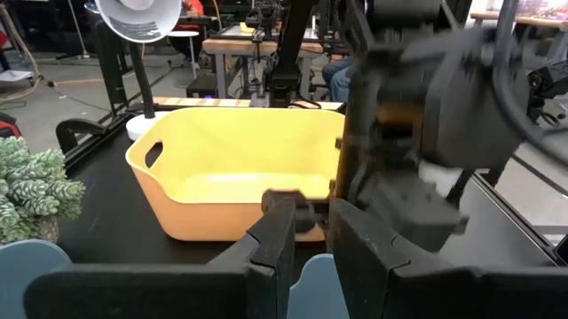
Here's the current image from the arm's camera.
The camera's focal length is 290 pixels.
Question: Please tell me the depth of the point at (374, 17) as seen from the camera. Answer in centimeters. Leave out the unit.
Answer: 20.7

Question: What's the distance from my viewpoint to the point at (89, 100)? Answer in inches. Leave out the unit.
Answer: 141.7

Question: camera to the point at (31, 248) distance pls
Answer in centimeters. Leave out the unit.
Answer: 22.0

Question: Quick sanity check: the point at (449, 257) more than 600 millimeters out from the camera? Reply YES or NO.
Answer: NO

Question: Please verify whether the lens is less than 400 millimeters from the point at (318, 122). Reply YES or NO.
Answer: NO

